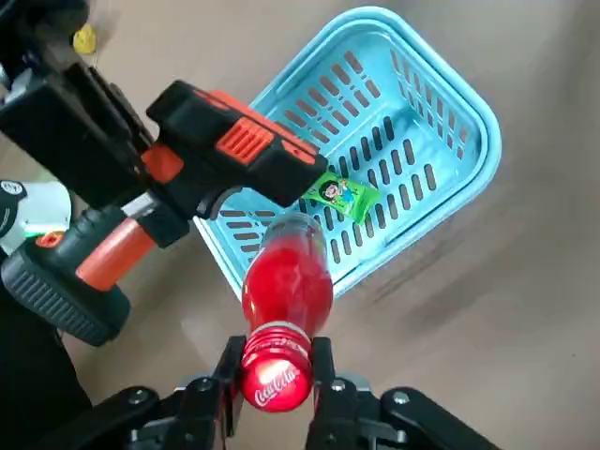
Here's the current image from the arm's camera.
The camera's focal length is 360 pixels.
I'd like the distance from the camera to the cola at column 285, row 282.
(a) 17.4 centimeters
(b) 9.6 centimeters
a
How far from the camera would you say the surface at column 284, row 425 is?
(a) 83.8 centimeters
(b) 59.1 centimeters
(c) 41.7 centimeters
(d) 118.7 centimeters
b
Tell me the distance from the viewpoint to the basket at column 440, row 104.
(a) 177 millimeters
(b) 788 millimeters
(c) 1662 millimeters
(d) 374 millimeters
d
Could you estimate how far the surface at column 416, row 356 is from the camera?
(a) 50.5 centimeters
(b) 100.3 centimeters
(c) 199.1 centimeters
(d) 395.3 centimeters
a
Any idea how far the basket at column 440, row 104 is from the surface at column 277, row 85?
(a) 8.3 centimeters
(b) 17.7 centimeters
b
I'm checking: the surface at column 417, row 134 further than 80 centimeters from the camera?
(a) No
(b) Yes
a
